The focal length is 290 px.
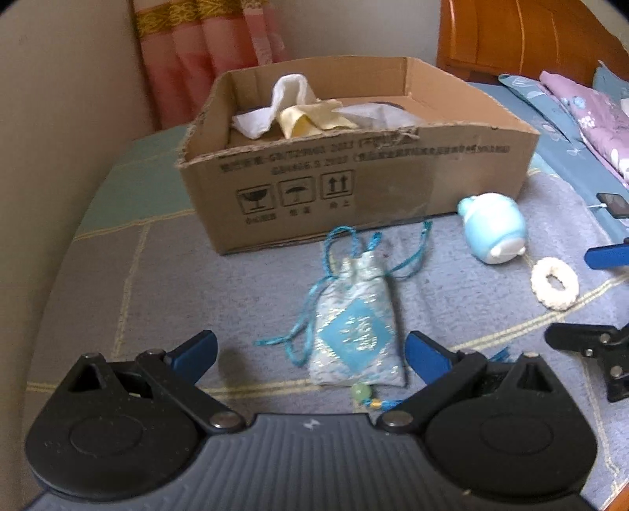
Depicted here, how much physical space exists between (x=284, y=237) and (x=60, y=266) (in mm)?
249

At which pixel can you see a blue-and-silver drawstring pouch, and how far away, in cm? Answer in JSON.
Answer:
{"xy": [356, 326], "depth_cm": 14.1}

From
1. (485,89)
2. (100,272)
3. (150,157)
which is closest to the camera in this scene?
(100,272)

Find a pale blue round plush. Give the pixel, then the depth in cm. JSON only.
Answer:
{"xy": [493, 228], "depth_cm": 15.8}

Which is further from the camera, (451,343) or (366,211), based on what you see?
(366,211)

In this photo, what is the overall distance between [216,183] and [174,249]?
8.4cm

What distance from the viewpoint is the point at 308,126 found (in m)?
0.235

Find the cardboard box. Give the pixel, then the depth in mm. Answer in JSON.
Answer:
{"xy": [393, 189], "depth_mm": 180}

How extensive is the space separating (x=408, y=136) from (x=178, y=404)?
0.166 m

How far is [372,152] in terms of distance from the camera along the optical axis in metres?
0.156

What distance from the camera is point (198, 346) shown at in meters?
0.114

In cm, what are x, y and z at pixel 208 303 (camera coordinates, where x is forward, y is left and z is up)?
(17.9, 6.6, -2.5)

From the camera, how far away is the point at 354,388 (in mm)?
136

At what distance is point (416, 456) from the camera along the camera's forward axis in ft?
0.154

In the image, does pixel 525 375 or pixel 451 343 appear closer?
pixel 525 375

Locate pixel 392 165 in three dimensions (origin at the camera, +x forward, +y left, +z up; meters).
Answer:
(0.165, -0.049, 0.060)

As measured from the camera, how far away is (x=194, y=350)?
11.0cm

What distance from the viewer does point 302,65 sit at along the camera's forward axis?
0.311 m

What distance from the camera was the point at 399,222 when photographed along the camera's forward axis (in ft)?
0.674

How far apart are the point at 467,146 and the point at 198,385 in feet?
0.717
